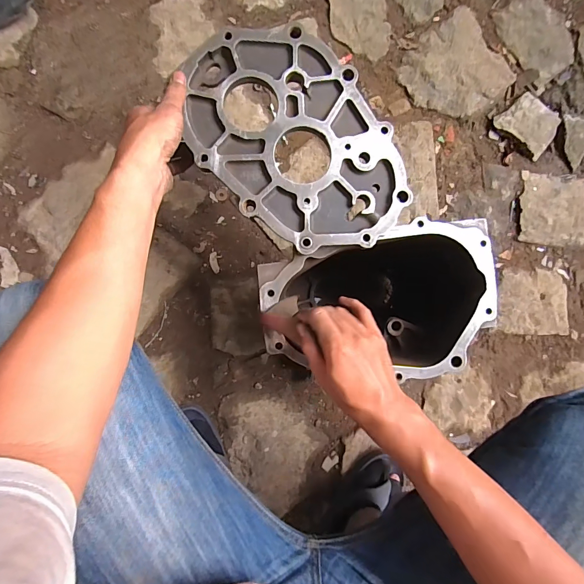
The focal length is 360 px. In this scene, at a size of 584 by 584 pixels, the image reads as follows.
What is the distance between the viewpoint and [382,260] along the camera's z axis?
65.9 centimetres

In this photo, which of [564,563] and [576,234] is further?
[576,234]

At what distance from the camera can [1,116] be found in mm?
557

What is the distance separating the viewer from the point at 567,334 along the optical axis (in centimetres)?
73.9

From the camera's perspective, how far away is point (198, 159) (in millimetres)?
380

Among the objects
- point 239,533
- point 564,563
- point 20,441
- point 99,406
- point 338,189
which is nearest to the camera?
point 20,441

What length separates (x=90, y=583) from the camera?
267 millimetres

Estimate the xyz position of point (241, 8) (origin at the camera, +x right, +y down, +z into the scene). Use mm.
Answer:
(-87, -487, 623)

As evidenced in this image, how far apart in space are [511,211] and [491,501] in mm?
598

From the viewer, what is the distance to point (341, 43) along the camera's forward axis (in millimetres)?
651

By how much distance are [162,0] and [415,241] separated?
1.917ft

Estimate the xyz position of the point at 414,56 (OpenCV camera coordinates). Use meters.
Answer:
(0.223, -0.428, 0.657)

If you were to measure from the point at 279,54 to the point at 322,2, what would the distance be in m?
0.37

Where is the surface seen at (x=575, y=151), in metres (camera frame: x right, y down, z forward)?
(0.565, -0.280, 0.723)

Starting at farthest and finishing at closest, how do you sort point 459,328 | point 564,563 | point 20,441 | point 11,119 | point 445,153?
point 445,153, point 11,119, point 459,328, point 564,563, point 20,441

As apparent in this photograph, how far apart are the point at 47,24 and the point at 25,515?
0.70m

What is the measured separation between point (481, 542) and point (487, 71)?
2.487 ft

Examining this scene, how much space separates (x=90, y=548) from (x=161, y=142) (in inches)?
12.97

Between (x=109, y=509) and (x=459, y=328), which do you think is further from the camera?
(x=459, y=328)

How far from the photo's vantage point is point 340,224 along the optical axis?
397 millimetres

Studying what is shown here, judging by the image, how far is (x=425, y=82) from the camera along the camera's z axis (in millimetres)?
662

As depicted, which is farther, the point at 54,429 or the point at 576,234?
the point at 576,234

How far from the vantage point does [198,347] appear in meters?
0.62
